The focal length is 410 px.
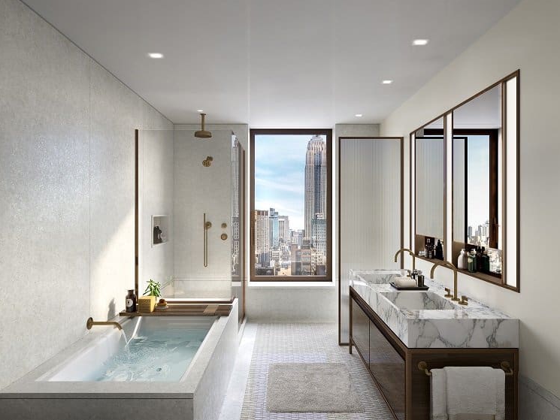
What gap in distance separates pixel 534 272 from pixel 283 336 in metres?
3.15

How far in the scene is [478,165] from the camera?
285cm

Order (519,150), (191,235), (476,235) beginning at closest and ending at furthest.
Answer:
1. (519,150)
2. (476,235)
3. (191,235)

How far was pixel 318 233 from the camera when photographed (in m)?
5.75

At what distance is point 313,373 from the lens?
12.1ft

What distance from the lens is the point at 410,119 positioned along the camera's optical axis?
4.23 meters

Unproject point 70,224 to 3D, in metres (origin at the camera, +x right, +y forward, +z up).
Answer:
(-1.42, 2.79, -0.10)

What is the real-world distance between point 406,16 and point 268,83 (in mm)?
1510

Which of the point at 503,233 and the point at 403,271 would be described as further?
the point at 403,271

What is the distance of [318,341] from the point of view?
4.63m

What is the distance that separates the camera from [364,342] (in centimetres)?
354

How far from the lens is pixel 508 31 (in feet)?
7.92

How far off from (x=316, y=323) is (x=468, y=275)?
277cm

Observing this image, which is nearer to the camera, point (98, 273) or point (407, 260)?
point (98, 273)

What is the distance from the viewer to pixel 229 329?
12.0 ft

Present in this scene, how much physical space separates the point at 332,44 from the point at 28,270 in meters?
2.39

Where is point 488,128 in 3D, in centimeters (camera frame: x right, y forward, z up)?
(136, 270, 54)

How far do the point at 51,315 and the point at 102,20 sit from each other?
184cm

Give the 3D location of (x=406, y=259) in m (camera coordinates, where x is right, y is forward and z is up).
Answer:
(1.37, 4.47, -0.54)

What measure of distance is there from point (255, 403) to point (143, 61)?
275cm

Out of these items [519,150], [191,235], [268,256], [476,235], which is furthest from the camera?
[268,256]

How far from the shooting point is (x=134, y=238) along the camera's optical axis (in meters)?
3.94

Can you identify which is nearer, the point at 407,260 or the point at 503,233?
the point at 503,233
